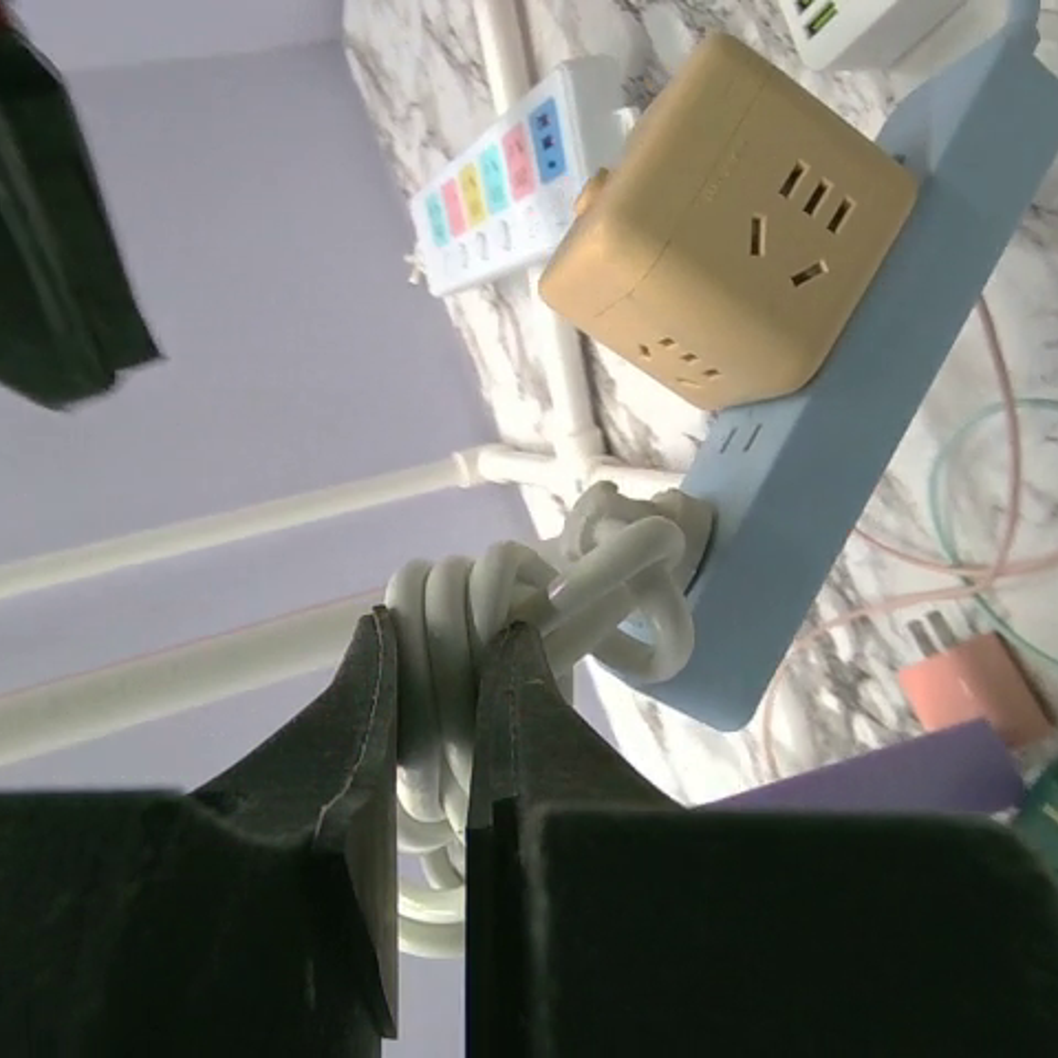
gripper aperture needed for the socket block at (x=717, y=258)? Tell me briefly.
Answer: Close to 5.7 cm.
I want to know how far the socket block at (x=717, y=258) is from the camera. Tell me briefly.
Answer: Somewhere near 17.5 cm.
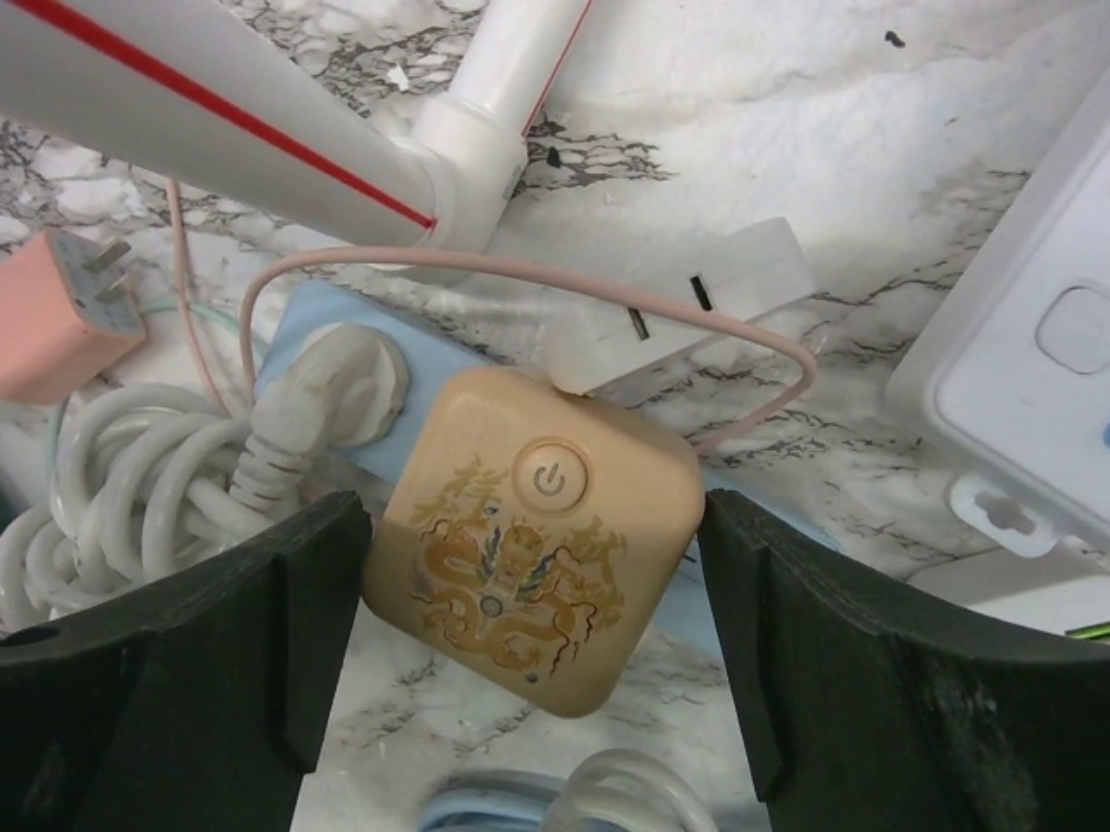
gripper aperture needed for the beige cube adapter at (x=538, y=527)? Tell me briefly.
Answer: Close to 5.4 cm.
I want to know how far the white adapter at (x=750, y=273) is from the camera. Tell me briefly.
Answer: Somewhere near 12.5 cm.
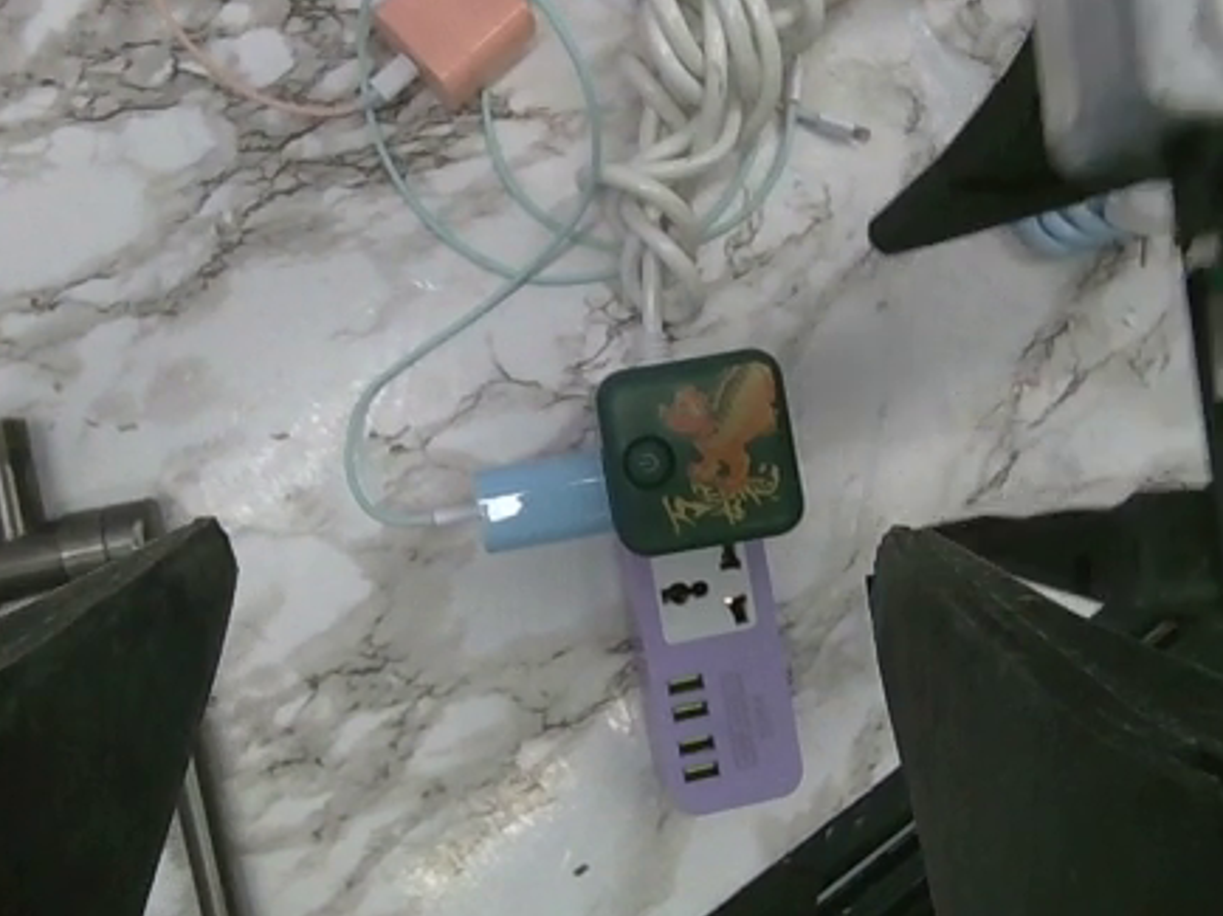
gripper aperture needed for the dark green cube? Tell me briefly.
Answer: Close to 5.7 cm.
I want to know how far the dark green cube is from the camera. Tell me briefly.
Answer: Somewhere near 32.8 cm.
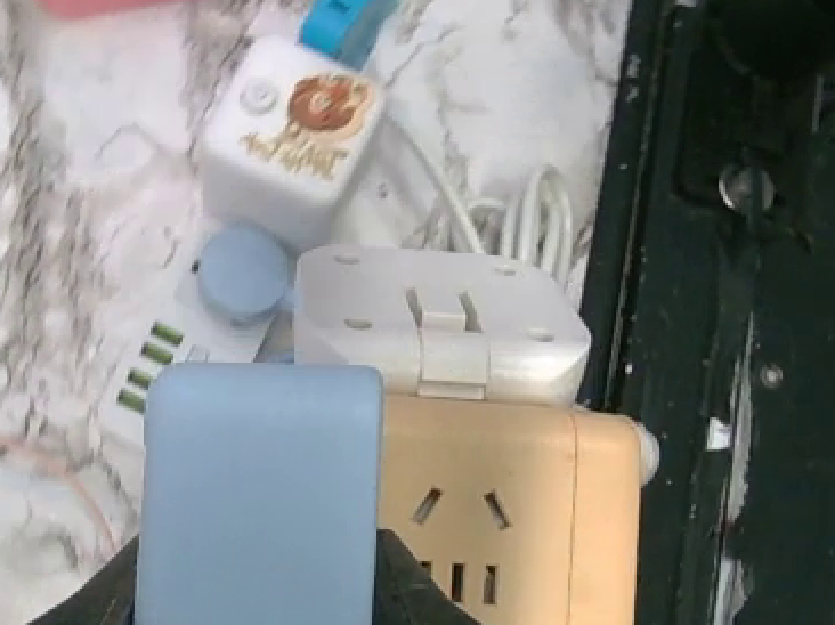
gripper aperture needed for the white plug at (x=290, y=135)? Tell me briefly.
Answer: Close to 6.1 cm.
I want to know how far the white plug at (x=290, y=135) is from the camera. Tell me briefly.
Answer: Somewhere near 34.6 cm.
